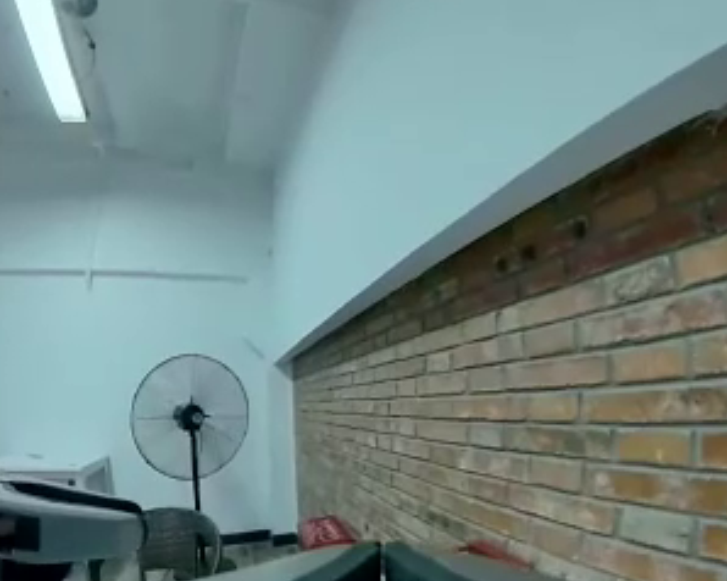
Question: what is distance of the spot at pixel [128, 406] to the camera
Give it in metres. Number only.
Answer: 2.31

Question: What distance is the spot at pixel [540, 72] from the camera at in metres? Number only.
Answer: 0.47

Question: quick check: the spot at pixel [257, 194] or the spot at pixel [106, 291] closer to cam?
Answer: spot at pixel [106, 291]

Question: Give the depth of the spot at pixel [450, 50] relative to the camera. Give it in metres. Number only.
Answer: 0.71

Question: How far back from the lens is the spot at pixel [147, 152] in metres? Number only.
Answer: 2.93

Question: Can you tell how far the spot at pixel [630, 291] is from the camera in metres? Number only.
Answer: 0.45

